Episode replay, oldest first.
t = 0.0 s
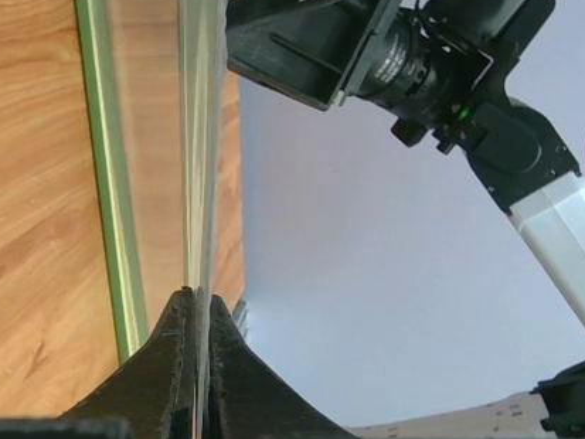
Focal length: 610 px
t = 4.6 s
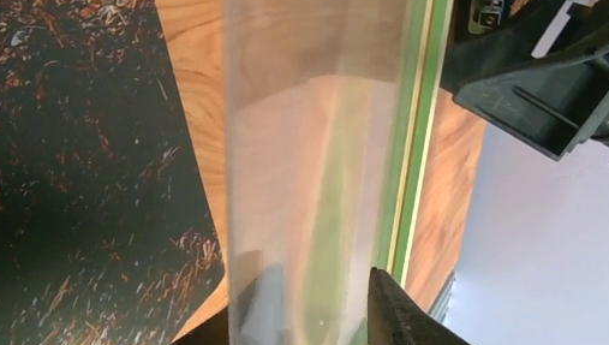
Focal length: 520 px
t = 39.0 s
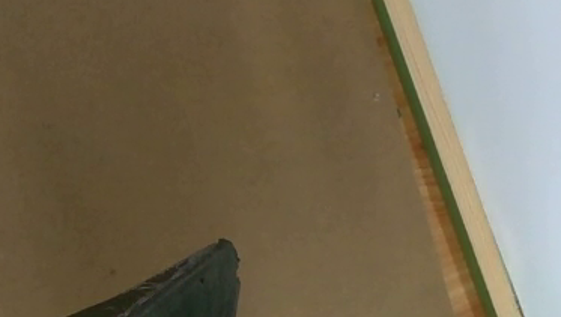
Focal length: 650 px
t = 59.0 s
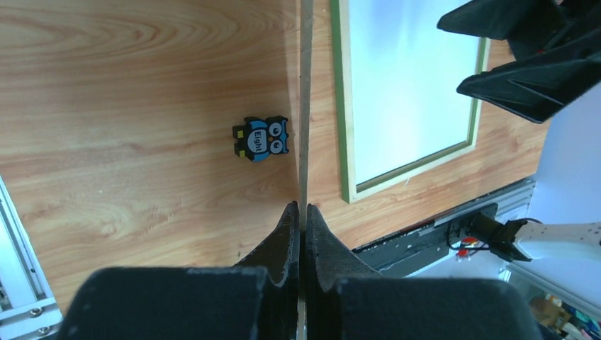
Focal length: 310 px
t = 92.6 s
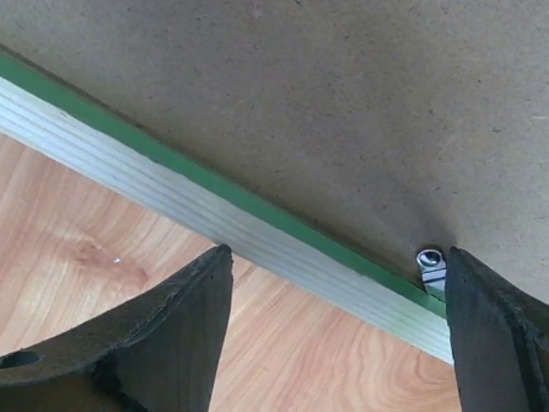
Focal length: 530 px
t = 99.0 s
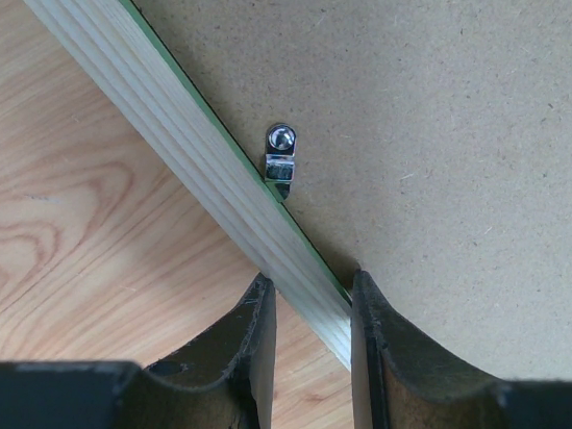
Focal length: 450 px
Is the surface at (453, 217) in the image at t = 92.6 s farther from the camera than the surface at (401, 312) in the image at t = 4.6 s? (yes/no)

yes

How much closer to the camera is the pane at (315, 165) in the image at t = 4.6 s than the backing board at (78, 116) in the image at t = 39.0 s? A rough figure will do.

77 mm

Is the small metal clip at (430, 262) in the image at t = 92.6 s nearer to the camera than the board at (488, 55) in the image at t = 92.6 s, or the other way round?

the board

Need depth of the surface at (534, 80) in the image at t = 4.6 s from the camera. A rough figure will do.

~301 mm

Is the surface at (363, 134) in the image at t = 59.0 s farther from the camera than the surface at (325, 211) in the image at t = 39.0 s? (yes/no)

yes

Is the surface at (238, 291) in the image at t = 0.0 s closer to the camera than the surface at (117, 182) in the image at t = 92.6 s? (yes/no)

no

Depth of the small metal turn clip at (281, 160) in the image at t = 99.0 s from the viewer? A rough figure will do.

~127 mm

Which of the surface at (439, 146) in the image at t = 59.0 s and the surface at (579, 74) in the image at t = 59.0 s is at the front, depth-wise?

the surface at (579, 74) in the image at t = 59.0 s

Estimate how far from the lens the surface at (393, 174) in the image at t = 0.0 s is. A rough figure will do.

~787 mm

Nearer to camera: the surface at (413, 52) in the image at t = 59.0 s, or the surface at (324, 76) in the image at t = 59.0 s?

the surface at (324, 76) in the image at t = 59.0 s

